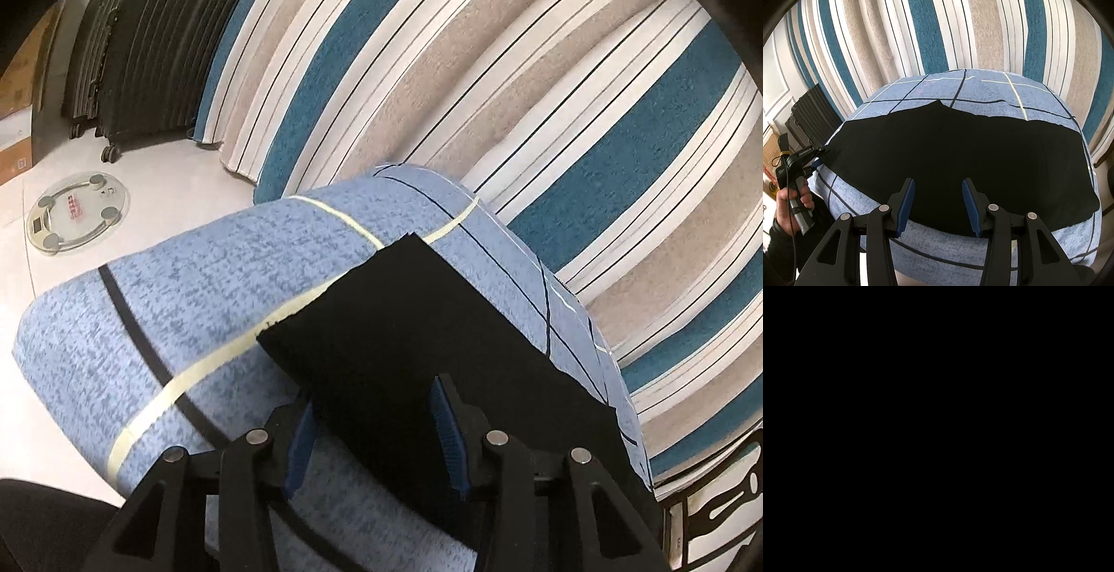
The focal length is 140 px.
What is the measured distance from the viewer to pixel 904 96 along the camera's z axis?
39.2 cm

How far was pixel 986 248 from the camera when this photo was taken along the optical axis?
0.12 m

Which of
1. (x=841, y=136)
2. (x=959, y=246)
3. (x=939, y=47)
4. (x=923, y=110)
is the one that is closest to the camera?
(x=959, y=246)

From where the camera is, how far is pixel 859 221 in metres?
0.07

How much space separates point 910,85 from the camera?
462 millimetres

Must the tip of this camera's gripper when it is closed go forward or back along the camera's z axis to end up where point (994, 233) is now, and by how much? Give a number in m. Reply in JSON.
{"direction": "back", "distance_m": 0.077}

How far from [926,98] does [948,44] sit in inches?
12.87

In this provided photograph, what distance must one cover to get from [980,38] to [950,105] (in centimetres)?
36.3

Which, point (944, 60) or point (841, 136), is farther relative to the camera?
point (944, 60)

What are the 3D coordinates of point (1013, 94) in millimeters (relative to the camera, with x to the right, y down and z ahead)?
(200, -140, 296)

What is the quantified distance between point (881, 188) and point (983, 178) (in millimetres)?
150

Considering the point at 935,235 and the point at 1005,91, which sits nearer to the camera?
the point at 935,235

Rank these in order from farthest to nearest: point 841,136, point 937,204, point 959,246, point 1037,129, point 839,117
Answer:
point 839,117 > point 841,136 > point 1037,129 > point 937,204 > point 959,246

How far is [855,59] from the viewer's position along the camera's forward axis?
0.59 meters

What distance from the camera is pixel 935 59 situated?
1.705 feet

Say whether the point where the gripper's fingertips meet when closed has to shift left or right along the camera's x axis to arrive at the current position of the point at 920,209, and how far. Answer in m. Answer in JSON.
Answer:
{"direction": "left", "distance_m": 0.023}

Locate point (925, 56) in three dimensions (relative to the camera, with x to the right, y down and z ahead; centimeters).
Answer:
(-5.3, -42.3, 52.2)

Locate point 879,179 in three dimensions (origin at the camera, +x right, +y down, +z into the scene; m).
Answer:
(-0.095, 0.051, 0.202)

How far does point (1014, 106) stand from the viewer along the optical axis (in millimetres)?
260

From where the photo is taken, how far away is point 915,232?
0.14 metres

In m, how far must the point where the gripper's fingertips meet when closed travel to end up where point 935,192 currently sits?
0.04

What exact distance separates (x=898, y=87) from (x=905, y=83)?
0.100 feet

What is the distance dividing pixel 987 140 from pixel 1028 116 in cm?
12.9

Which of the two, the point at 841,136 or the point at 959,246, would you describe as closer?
the point at 959,246

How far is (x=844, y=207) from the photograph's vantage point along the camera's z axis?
0.18 metres

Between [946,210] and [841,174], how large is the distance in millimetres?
226

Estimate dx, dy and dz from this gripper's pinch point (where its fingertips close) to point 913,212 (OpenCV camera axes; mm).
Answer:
(-32, 46, 29)
